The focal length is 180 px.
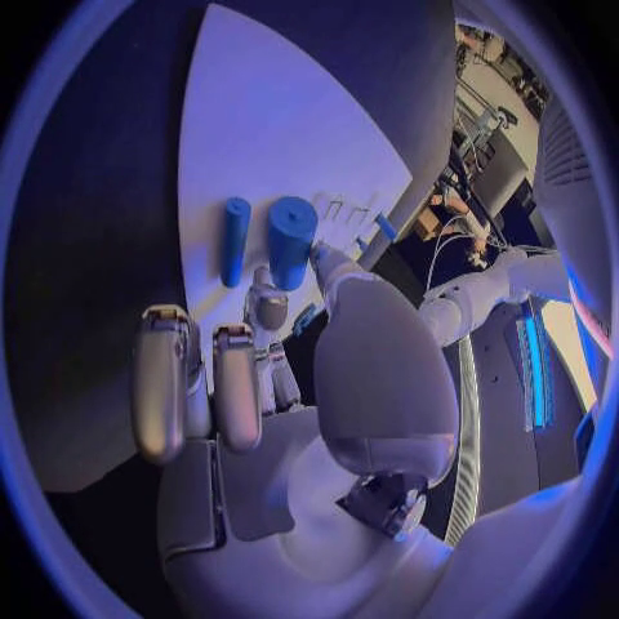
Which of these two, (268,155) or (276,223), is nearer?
(268,155)

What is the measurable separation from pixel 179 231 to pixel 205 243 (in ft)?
0.061

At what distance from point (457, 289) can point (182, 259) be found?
1.559 ft

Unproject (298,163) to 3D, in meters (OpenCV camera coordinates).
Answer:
(-0.004, -0.075, 0.097)

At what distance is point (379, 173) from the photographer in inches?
6.75

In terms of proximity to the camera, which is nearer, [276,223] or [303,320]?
[276,223]

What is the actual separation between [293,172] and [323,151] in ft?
0.085

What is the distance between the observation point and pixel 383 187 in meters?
0.206

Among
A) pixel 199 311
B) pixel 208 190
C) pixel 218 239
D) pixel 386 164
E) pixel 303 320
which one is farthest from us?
pixel 303 320

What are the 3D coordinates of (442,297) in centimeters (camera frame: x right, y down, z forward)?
(31.0, -2.0, 31.7)

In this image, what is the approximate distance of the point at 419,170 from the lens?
0.276m

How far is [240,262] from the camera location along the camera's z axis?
3.96 inches

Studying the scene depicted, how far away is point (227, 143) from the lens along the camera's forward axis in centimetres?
6.2

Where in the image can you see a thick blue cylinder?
(289, 237)

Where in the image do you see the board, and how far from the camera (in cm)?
(284, 116), 6.9 cm

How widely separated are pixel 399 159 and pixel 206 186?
23.3 cm

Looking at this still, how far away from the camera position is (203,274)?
0.105m

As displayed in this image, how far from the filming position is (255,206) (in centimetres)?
10.1

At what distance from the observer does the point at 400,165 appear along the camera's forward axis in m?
0.195
